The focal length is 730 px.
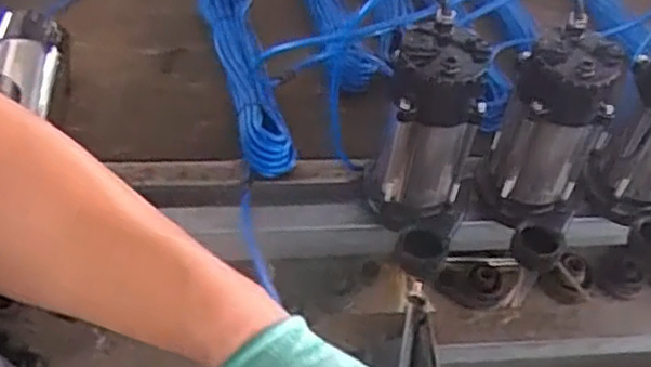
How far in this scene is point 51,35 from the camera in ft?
2.901

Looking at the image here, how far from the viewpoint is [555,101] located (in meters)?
0.695

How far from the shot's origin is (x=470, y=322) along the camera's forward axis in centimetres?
75.8

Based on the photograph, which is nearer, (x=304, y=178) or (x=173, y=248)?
(x=173, y=248)

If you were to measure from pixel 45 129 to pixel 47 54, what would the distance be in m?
0.477

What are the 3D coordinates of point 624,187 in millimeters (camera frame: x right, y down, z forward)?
(346, 6, 813)

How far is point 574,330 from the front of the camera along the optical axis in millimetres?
757

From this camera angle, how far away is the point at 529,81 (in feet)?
2.305

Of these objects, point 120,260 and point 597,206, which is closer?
point 120,260

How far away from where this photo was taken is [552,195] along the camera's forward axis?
818 mm

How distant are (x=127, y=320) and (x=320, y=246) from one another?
17.01 inches

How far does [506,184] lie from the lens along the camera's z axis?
78.8 centimetres

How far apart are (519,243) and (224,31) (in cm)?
48.1

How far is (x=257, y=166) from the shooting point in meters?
0.866

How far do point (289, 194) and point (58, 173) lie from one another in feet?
1.523

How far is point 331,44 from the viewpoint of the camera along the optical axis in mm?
891

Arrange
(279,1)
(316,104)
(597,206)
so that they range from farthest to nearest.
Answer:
(279,1)
(316,104)
(597,206)

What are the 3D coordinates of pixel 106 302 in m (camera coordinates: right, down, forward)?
(-0.119, 0.065, 0.421)

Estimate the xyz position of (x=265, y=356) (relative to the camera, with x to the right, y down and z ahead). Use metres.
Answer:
(-0.030, 0.090, 0.392)

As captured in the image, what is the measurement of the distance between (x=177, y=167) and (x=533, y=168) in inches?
15.89

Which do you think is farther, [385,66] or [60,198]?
[385,66]

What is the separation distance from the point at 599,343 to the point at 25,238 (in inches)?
23.16

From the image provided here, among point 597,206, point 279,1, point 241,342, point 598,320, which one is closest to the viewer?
point 241,342
